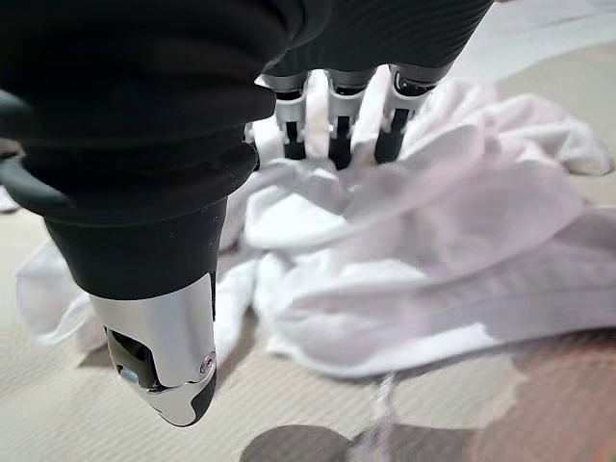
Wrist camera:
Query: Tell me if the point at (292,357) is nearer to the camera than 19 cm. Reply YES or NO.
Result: YES
